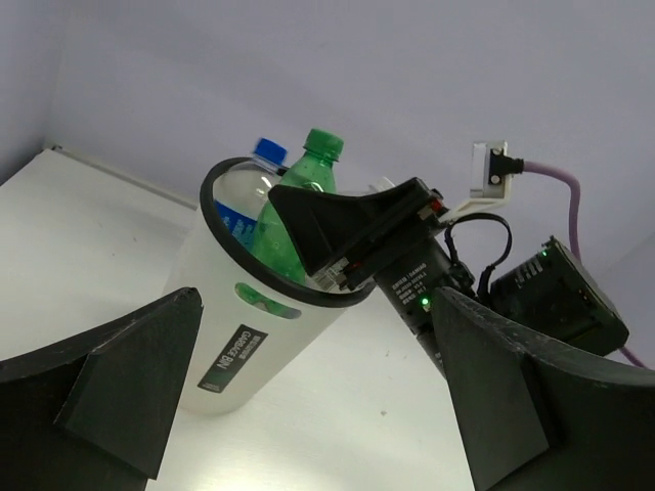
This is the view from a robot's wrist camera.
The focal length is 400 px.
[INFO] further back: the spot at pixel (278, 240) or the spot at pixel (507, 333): spot at pixel (278, 240)
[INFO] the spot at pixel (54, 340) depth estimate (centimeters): 43.5
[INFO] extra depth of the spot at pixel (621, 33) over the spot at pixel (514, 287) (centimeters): 39.2
